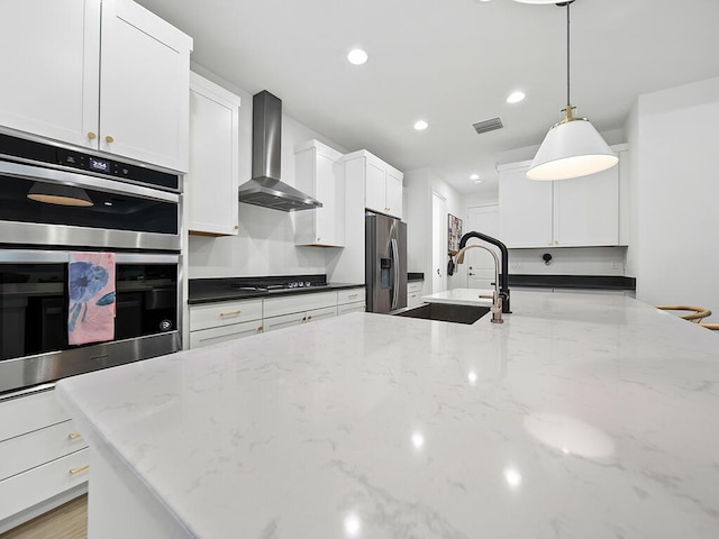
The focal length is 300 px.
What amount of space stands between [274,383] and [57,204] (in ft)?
4.93

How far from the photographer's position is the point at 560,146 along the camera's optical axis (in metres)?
1.64

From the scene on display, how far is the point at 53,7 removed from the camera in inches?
52.3

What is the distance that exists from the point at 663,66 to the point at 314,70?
9.15ft

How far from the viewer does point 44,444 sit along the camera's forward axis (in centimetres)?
134

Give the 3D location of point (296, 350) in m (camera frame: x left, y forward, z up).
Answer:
(0.17, 0.81, -0.22)

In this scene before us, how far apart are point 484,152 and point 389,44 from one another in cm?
256

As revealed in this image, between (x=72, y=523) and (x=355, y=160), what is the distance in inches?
135

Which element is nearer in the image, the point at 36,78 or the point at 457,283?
the point at 36,78

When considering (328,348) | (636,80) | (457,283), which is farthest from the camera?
(457,283)

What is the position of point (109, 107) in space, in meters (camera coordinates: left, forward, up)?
(1.24, 1.51, 0.81)

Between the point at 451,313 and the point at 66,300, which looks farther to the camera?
the point at 451,313

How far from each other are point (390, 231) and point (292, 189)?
4.73 ft

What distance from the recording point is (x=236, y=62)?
237 cm

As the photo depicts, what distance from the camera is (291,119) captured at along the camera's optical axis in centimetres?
322

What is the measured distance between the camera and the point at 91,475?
0.58m

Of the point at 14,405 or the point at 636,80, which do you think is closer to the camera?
the point at 14,405

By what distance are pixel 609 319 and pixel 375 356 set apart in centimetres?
113

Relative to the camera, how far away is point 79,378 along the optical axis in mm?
622

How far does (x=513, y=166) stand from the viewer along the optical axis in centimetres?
394

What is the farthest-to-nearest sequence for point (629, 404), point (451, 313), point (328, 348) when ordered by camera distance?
1. point (451, 313)
2. point (328, 348)
3. point (629, 404)

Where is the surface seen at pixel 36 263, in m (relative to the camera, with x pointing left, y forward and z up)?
(1.38, 1.30, 0.03)

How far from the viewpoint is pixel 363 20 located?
196cm
